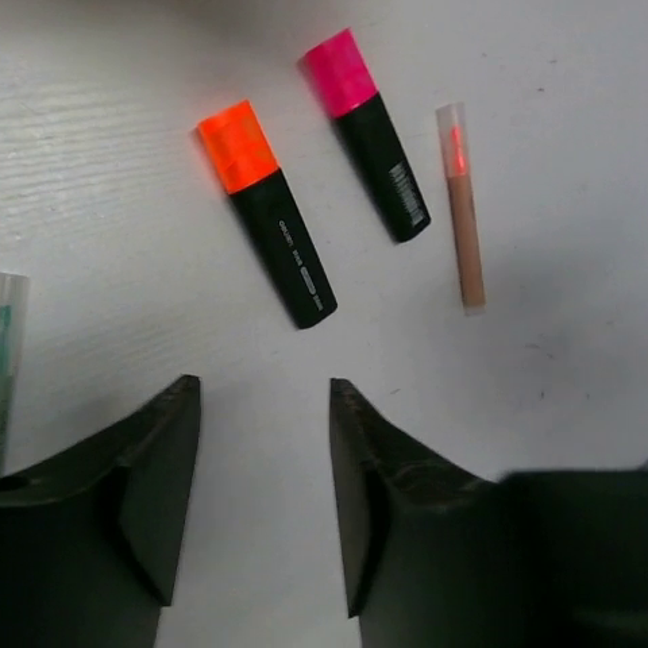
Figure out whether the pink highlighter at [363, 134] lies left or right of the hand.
Pretty sure it's right.

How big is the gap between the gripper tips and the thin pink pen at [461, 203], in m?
Looks like 0.202m.

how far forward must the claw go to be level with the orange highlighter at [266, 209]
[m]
It's 0.107m.

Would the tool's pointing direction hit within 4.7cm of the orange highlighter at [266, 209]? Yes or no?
yes

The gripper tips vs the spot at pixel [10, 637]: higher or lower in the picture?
In the picture, the gripper tips appear higher than the spot at pixel [10, 637].

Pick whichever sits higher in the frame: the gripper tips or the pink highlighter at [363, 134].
The pink highlighter at [363, 134] is higher in the frame.

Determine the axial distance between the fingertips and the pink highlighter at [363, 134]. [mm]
152mm in the pointing direction.

